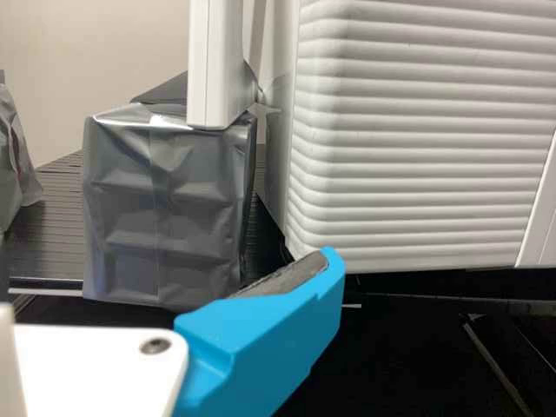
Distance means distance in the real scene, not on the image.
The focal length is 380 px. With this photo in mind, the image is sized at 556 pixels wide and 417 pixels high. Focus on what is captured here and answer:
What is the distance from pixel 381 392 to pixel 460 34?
35.5 centimetres

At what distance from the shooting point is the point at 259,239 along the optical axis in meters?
0.32

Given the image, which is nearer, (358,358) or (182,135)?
(182,135)

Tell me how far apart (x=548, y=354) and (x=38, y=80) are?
0.94 m

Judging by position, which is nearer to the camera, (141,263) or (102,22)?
(141,263)

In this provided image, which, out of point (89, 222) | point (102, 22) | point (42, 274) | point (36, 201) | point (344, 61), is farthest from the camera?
point (102, 22)

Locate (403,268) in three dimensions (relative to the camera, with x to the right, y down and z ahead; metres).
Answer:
(0.068, 0.032, 0.206)

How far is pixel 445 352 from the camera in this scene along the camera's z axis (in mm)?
461

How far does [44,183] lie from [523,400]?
0.58 m

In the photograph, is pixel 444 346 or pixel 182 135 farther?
pixel 444 346

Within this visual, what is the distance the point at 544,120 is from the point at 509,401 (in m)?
0.34

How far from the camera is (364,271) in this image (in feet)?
0.67

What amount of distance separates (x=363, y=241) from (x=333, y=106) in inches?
2.78

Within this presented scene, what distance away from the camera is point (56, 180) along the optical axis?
1.565 feet

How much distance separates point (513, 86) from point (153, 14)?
0.69m

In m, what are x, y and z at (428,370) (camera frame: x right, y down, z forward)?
(0.170, 0.182, 0.432)

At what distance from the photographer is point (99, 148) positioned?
198 millimetres

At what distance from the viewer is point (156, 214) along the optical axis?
0.21 m

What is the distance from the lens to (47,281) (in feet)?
0.86

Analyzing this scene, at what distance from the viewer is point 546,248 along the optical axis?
0.693ft

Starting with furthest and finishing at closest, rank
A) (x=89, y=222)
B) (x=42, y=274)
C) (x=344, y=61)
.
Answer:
(x=42, y=274)
(x=89, y=222)
(x=344, y=61)

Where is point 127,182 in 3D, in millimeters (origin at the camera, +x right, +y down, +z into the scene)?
(-81, -15, 204)

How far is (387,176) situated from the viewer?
0.19 meters
